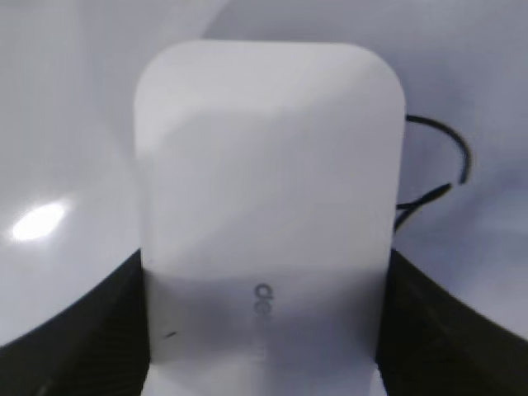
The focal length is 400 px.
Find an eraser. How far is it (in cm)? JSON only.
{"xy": [268, 206], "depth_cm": 9.3}
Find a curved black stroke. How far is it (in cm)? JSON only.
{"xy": [467, 156], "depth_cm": 14.6}
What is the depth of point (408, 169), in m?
0.146
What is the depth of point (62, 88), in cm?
13.4
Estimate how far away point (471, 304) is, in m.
0.168
